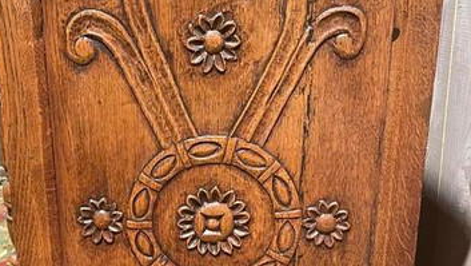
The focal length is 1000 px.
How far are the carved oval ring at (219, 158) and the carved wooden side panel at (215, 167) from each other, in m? approx. 0.014 m
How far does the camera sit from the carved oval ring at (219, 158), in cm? approx. 119.7 cm
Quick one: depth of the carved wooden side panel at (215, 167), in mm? approx. 1204 mm
